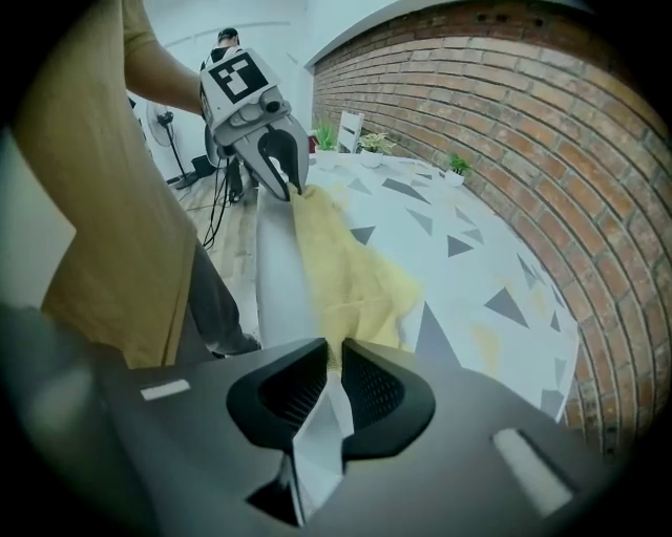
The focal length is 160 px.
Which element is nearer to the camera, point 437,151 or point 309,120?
point 437,151

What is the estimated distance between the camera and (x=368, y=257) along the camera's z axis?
7.18 inches

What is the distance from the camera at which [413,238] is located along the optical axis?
225mm

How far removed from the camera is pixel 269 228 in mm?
209

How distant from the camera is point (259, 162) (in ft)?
0.547

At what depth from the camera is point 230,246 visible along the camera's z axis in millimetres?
1080

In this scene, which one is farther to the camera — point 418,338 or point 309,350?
point 418,338

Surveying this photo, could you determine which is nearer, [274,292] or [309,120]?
[274,292]

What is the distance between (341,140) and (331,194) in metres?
1.111

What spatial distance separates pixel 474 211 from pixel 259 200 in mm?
497

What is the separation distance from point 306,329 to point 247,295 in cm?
91.7

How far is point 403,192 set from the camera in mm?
317

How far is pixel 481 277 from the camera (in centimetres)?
19.0

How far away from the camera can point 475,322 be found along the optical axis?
0.482 feet

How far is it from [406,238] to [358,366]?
19.3cm

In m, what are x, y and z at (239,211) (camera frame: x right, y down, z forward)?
(-0.948, -0.490, 1.345)

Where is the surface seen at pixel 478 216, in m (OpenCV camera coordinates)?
(0.352, -0.114, 0.311)
